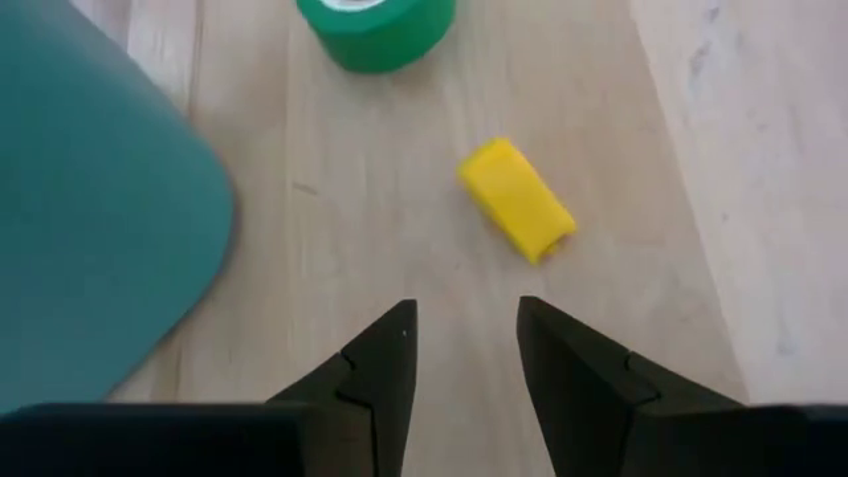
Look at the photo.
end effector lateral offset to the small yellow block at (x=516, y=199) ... Right: 1.6 cm
